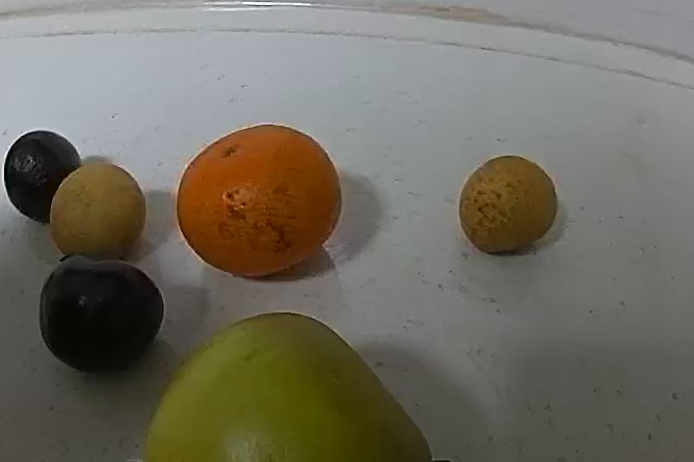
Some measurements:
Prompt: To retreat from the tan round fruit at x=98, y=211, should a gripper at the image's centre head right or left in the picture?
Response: right

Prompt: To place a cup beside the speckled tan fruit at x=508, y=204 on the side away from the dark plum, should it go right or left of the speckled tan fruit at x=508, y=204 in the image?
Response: right

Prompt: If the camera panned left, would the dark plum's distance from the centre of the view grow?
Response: no

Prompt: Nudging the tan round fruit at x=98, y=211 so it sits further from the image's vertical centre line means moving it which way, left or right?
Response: left

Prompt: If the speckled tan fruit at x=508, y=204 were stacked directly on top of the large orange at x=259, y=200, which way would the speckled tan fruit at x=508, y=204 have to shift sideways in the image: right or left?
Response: left

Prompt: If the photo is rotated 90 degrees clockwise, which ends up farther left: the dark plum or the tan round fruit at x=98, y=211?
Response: the dark plum

